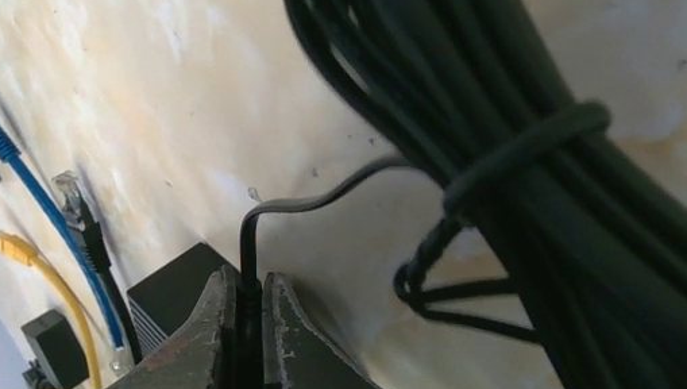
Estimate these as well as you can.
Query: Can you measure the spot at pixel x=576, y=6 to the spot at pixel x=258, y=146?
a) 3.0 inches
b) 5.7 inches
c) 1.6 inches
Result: a) 3.0 inches
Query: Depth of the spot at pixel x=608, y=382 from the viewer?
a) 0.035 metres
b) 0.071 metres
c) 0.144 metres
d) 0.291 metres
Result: b) 0.071 metres
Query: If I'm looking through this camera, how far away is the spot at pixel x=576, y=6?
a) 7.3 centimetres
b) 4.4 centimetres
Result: a) 7.3 centimetres
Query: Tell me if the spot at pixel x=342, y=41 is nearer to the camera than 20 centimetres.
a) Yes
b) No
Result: a) Yes
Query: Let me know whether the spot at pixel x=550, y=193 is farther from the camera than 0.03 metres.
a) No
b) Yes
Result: b) Yes
